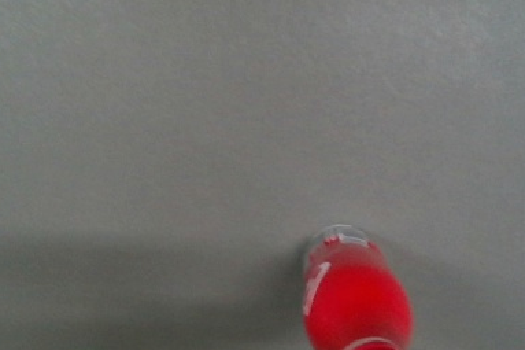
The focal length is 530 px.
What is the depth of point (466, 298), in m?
0.36
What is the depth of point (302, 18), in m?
0.35
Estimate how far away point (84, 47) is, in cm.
35.0
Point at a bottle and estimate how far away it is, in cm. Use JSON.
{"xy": [357, 304], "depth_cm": 24.2}
